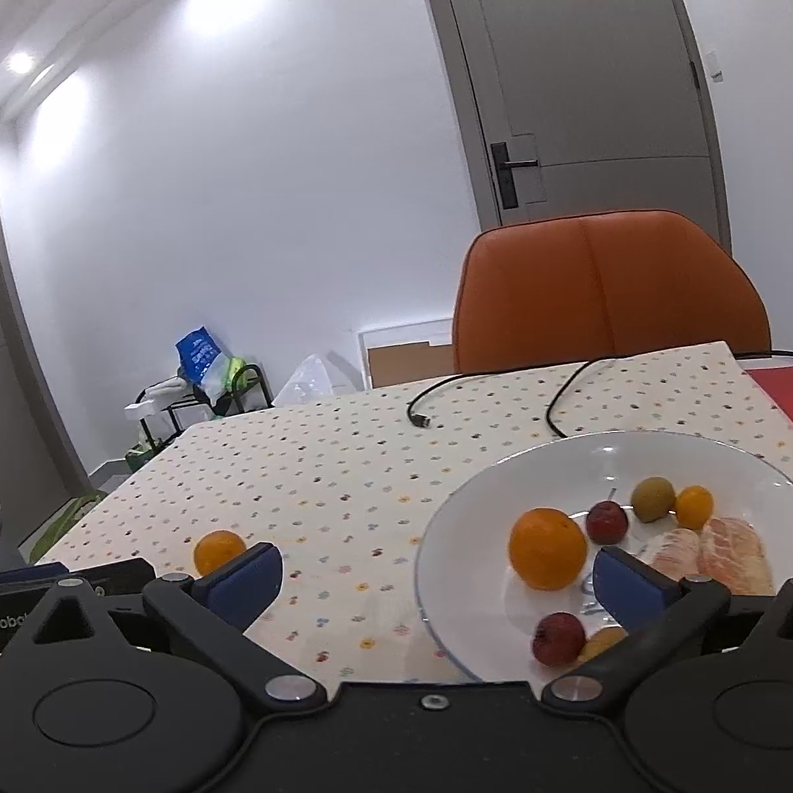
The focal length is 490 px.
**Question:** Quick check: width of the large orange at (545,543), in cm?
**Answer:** 3.9 cm.

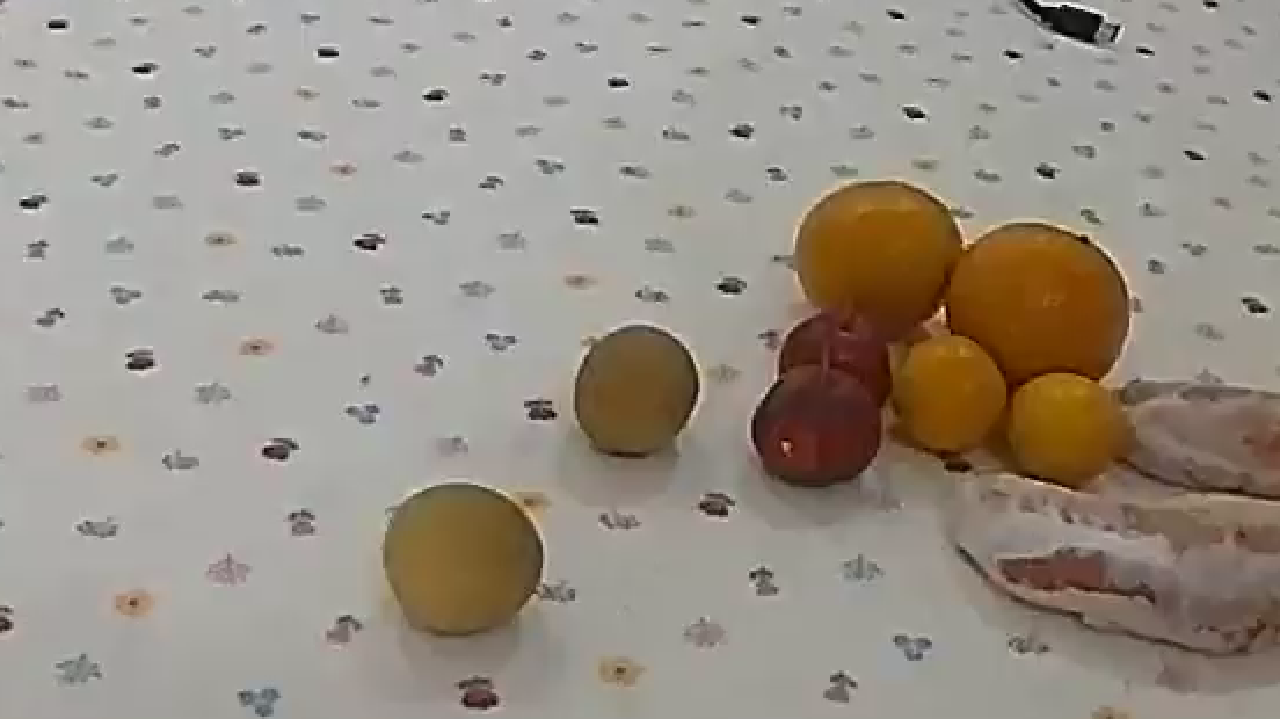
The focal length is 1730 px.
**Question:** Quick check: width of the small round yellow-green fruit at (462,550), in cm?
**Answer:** 2.8 cm.

